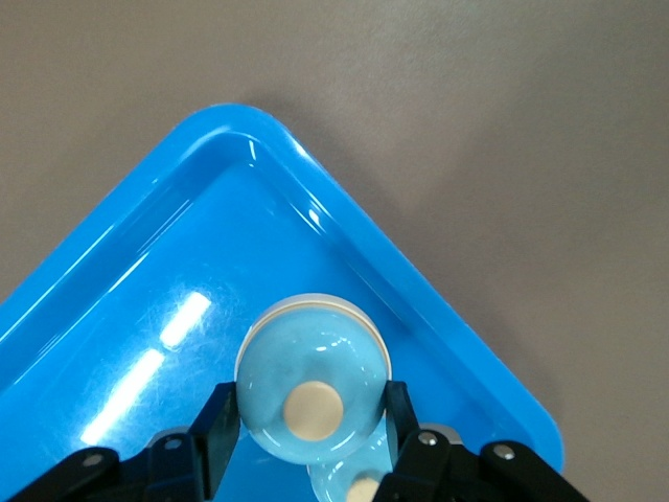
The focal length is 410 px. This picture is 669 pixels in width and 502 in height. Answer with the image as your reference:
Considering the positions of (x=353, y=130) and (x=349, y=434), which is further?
(x=353, y=130)

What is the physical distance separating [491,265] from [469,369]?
0.061 meters

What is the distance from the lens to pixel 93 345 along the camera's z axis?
231mm

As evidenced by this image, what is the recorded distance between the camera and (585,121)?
0.719ft

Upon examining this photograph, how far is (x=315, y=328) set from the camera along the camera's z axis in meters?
0.146

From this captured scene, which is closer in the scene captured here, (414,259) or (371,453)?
(371,453)

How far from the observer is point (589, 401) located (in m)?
0.239

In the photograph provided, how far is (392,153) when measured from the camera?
222 mm

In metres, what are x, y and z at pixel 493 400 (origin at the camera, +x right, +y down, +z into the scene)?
(0.082, 0.077, 0.211)

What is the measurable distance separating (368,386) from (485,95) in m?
0.167

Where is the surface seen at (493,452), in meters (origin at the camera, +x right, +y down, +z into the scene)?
(0.041, 0.052, 0.105)

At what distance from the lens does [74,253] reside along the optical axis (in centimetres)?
19.3

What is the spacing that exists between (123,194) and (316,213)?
92 millimetres

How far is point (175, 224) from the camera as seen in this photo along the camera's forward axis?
0.222 metres

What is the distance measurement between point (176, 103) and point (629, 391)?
1.014 feet

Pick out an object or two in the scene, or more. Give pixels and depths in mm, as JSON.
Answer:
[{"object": "bell", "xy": [310, 393], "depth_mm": 135}, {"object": "glossy tray floor", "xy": [157, 294], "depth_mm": 228}]

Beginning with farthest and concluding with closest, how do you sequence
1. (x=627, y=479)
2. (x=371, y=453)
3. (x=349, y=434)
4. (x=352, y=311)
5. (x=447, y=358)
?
(x=627, y=479) → (x=447, y=358) → (x=371, y=453) → (x=352, y=311) → (x=349, y=434)

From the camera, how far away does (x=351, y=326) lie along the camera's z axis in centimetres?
15.0
